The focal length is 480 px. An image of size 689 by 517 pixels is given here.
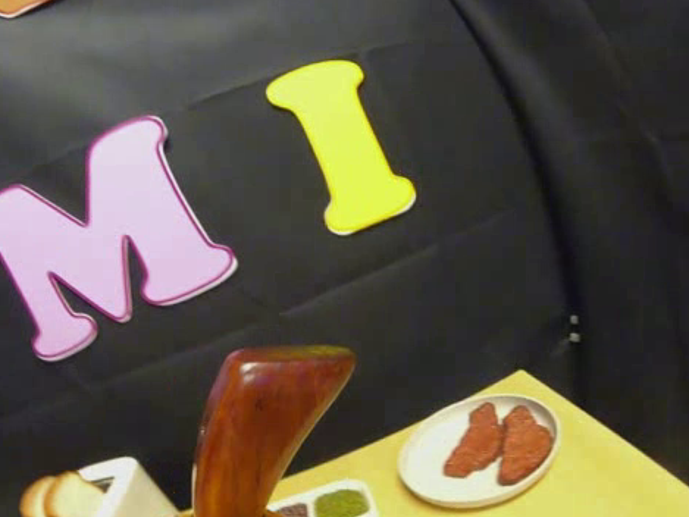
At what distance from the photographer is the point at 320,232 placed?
0.704 m

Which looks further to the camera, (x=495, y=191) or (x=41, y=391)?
(x=495, y=191)

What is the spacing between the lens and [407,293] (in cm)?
74.7

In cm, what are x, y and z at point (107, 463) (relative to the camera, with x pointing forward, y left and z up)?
(51.3, 30.2, -31.0)

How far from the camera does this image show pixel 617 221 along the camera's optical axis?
707mm

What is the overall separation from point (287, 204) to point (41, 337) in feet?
1.474

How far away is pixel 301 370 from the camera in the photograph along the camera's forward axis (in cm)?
10.0

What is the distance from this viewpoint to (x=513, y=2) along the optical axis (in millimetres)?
663

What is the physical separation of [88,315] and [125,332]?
66 mm

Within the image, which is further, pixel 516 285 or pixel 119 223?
pixel 516 285

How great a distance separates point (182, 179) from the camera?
0.648 meters

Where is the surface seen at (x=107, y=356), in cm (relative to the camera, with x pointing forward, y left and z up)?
(64.1, 35.8, -16.9)

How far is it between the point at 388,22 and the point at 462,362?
2.149ft

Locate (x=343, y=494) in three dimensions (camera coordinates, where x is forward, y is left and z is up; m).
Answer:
(0.521, -0.014, -0.327)

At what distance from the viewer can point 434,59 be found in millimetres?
735

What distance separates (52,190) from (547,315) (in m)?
0.875

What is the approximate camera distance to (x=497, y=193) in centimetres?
77.8

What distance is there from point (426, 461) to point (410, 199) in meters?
0.434

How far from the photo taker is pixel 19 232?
59.1cm

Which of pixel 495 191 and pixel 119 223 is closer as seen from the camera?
pixel 119 223

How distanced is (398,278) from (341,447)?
33.0 centimetres
